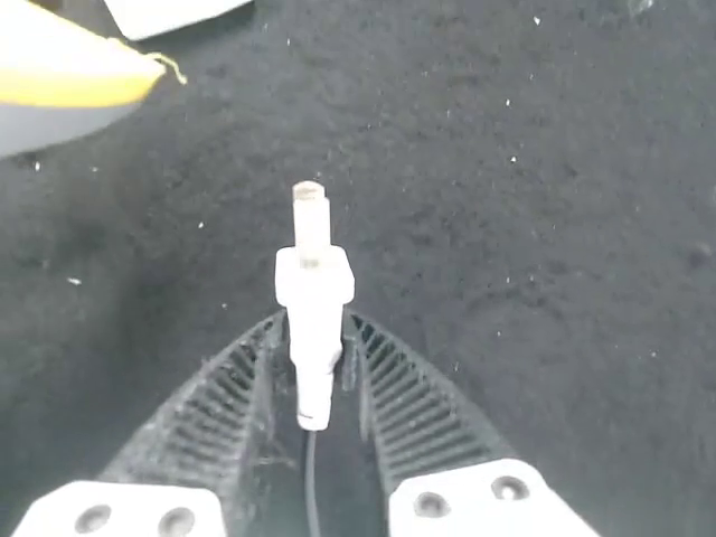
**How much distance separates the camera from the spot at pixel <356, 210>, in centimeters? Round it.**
17 cm

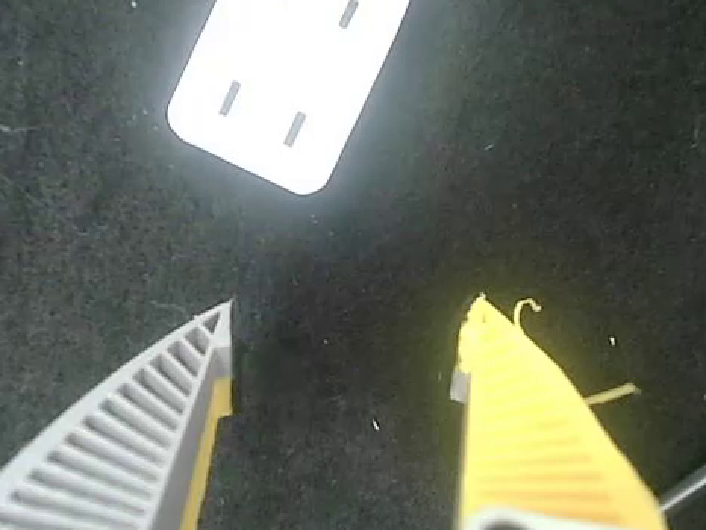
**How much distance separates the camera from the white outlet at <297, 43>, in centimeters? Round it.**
11 cm

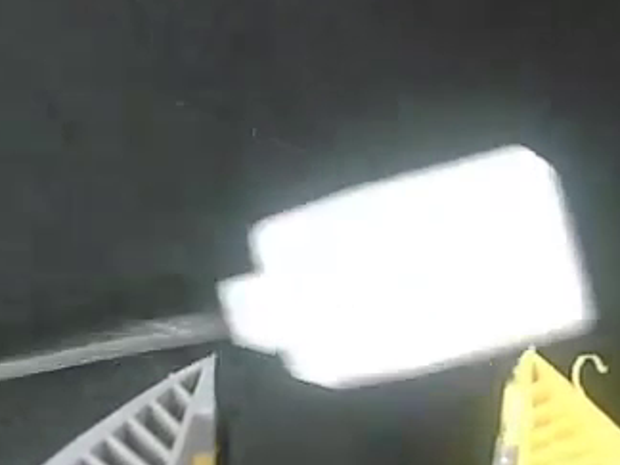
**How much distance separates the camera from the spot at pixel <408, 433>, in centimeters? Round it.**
17 cm

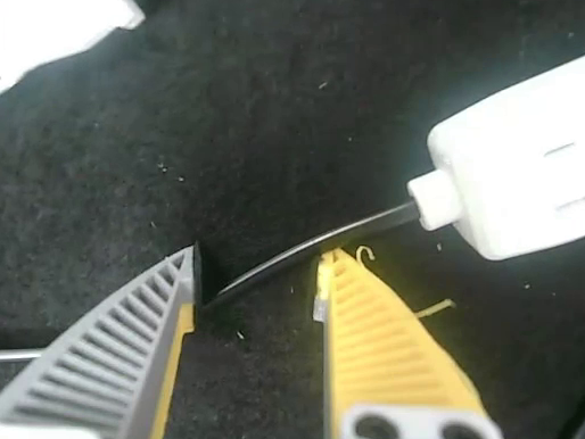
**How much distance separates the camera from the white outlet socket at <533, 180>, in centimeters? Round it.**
10 cm

